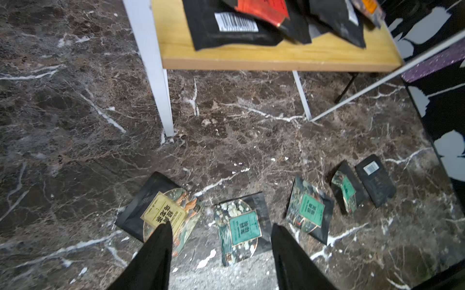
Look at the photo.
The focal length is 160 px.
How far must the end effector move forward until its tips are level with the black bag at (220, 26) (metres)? Around 0.087 m.
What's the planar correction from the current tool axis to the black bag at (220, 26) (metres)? Left 0.006 m and up 0.105 m.
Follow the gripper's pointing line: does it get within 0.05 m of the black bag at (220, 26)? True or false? False.
